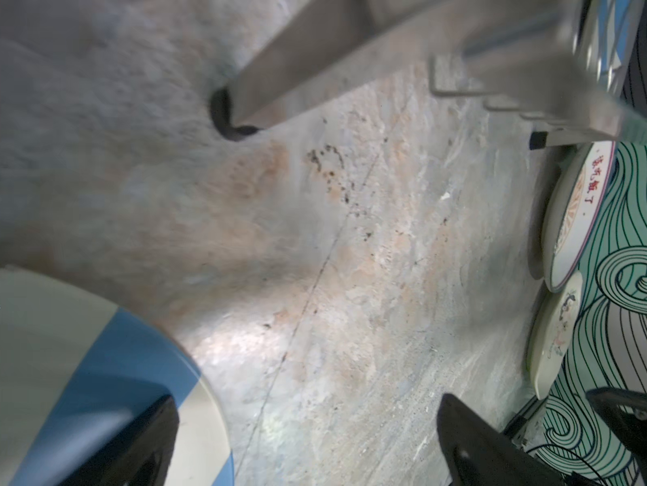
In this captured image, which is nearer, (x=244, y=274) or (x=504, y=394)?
(x=244, y=274)

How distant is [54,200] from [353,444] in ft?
0.63

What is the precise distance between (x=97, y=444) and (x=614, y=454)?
85.2cm

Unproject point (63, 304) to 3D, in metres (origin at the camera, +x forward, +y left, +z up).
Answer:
(0.070, 0.072, -0.016)

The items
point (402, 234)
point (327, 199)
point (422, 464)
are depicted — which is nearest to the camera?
point (327, 199)

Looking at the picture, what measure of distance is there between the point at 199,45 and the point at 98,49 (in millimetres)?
27

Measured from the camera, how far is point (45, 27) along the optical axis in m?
0.06

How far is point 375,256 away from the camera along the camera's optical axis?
15.6 cm

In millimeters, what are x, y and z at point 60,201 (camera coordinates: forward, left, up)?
(68, 70, 10)

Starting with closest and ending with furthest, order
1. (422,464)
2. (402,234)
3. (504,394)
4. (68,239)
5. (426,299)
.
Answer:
(68,239)
(402,234)
(426,299)
(422,464)
(504,394)

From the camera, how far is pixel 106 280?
0.08 m

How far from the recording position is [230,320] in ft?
0.34

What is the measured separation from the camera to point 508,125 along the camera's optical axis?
23.9 centimetres

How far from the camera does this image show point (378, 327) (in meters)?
0.17

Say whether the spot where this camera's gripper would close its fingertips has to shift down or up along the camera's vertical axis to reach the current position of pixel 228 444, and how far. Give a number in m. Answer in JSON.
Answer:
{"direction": "down", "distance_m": 0.027}

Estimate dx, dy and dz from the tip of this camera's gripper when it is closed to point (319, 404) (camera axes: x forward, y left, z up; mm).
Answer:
(54, -4, -29)

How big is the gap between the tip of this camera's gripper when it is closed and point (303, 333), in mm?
40

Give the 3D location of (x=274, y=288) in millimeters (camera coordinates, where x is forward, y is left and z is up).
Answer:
(116, 21, -18)

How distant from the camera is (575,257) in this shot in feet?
1.40

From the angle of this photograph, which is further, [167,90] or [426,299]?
[426,299]

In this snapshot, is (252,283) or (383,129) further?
(383,129)

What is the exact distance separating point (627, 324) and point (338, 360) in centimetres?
70.0

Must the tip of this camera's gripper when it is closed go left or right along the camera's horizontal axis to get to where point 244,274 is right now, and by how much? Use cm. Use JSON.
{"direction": "left", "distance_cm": 2.5}

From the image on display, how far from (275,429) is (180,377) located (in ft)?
0.20

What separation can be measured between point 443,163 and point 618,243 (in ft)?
2.04

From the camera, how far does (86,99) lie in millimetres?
68

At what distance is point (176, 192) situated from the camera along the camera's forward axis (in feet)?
0.28
